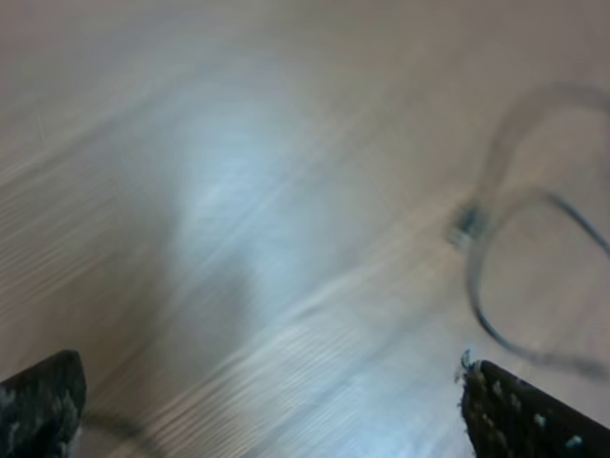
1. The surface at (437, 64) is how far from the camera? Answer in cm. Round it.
Approximately 40 cm
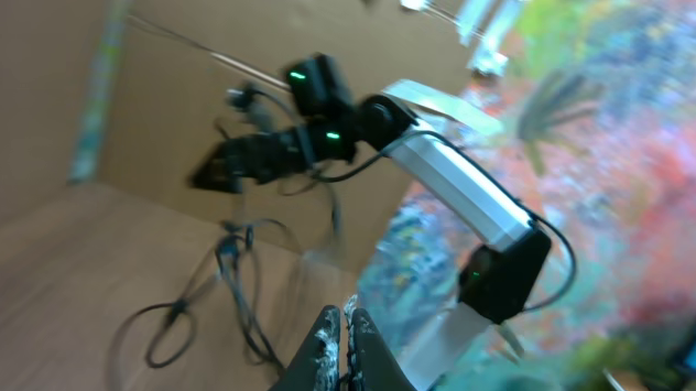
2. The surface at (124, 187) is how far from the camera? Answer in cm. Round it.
Approximately 97 cm
